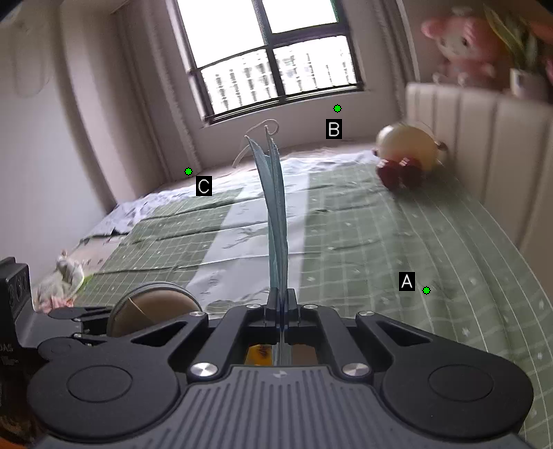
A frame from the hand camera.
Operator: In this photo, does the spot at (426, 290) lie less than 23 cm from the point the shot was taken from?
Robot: Nope
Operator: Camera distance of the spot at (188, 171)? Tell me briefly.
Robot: 218.8 cm.
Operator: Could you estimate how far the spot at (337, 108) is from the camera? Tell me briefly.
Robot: Maybe 184.6 cm.
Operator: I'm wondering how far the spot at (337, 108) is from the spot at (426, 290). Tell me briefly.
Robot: 180.4 cm
